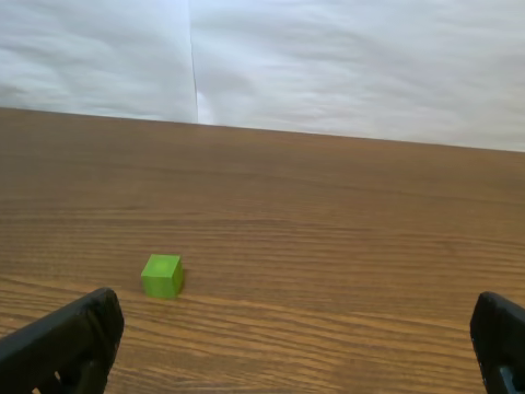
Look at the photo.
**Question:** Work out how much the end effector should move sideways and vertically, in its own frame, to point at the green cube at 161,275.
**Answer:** You'd move 11.7 centimeters left and 12.6 centimeters down.

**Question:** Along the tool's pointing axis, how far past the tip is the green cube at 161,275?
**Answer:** 16.3 centimeters along the approach axis.

